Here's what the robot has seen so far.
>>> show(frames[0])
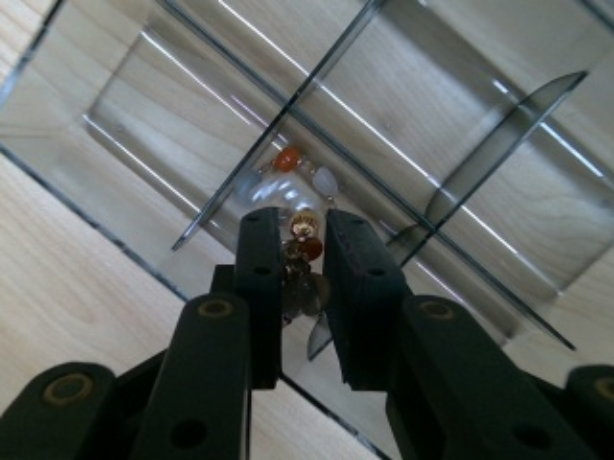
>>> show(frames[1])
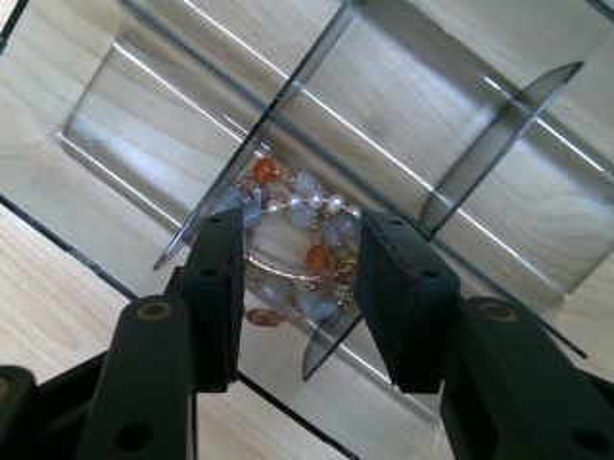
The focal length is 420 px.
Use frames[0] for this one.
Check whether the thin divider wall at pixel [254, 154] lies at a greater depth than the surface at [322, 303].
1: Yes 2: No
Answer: 1
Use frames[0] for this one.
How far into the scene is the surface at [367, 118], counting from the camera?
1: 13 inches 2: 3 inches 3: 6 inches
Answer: 3
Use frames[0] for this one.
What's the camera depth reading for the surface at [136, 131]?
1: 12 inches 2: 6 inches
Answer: 2
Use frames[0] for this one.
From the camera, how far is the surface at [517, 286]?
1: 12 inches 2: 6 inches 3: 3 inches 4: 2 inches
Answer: 2
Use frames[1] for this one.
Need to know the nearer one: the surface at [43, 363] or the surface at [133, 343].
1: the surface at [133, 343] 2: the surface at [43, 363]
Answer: 1
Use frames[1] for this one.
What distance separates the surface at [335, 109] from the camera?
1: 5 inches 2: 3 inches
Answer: 1
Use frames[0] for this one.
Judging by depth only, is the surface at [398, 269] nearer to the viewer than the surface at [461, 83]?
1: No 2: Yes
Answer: 2
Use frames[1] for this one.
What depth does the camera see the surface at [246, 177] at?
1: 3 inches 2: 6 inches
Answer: 2
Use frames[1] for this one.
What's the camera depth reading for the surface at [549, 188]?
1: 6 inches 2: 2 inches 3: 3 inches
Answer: 1
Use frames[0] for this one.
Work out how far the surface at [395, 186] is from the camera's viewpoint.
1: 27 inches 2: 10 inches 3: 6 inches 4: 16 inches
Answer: 3
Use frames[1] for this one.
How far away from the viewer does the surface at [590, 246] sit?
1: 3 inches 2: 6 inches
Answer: 2
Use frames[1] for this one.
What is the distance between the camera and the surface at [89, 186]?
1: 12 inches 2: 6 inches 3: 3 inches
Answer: 2
